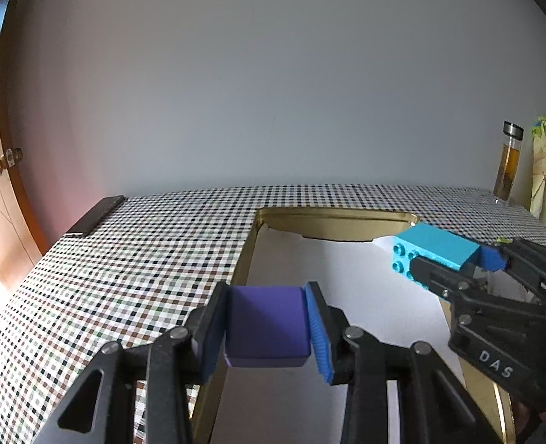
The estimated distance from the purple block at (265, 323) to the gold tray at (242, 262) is 12 cm.
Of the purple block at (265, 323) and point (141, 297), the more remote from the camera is point (141, 297).
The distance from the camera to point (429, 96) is 37 cm.
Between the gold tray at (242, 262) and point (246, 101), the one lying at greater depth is point (246, 101).
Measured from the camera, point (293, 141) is 44 cm away.
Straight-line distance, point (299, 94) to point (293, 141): 10 cm.
